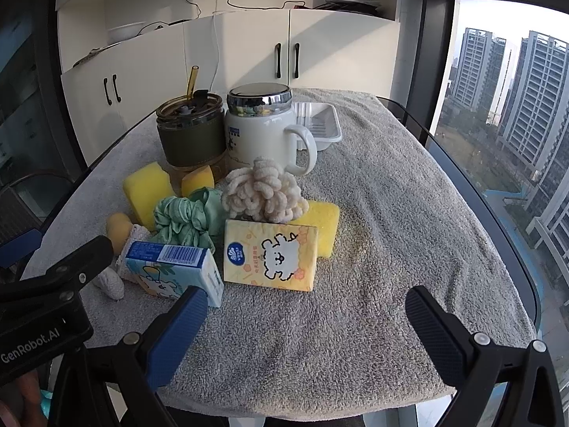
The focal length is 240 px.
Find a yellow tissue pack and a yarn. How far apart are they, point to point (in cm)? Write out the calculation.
Yellow tissue pack: pixel (262, 253), depth ≈ 18.3 cm
Yarn: pixel (262, 191), depth ≈ 16.6 cm
Gap in the image plane ≈ 4.6 cm
Depth gap = 18.3 - 16.6 = 1.7 cm
Distance = √(gap in the image plane² + depth gap²) = √(4.6² + 1.7²) = 4.9 cm
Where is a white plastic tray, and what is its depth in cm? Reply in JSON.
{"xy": [319, 117], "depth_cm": 48.2}
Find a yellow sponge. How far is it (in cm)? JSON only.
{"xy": [148, 184], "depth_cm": 21.2}
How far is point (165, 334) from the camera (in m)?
0.069
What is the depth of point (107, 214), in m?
0.253
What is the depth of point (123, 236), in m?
0.194
